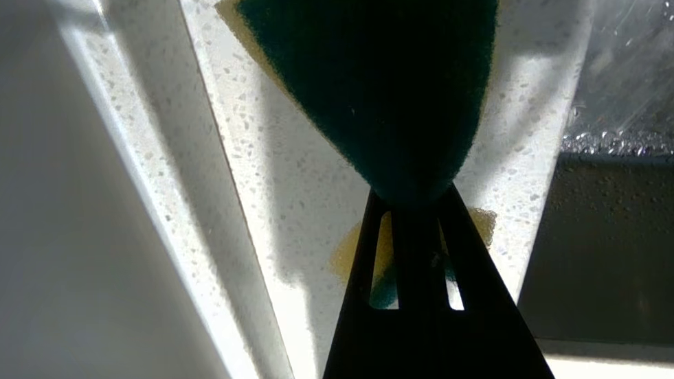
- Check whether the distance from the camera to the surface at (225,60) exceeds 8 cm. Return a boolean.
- true
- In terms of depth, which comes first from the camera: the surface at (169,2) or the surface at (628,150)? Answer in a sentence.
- Looking at the surface at (169,2) and the surface at (628,150), the camera sits closer to the surface at (169,2).
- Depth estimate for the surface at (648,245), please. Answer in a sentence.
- The scene depth at the surface at (648,245) is 36.1 cm.
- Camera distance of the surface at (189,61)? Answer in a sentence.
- The camera is separated from the surface at (189,61) by 18.6 cm.
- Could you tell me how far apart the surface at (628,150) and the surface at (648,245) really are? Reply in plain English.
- Straight-line distance, the surface at (628,150) to the surface at (648,245): 10.0 cm.
